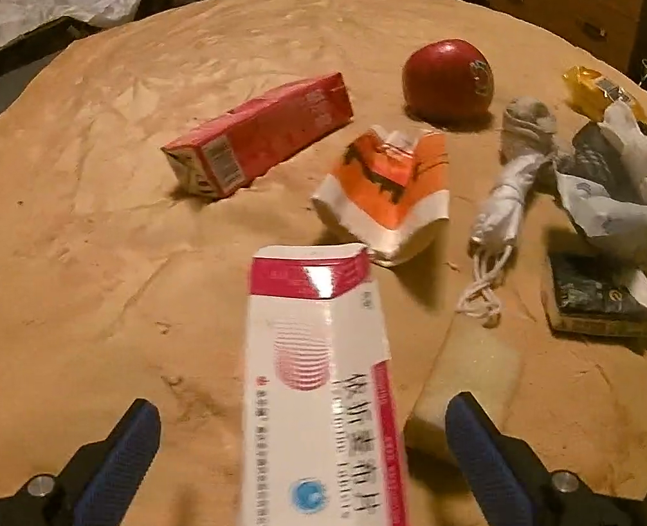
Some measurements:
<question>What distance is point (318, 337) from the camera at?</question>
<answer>Around 0.149 m.</answer>
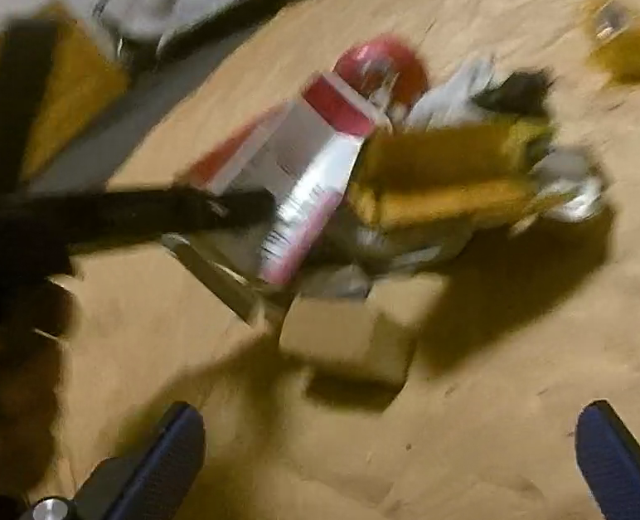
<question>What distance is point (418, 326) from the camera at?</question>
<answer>Around 0.241 m.</answer>
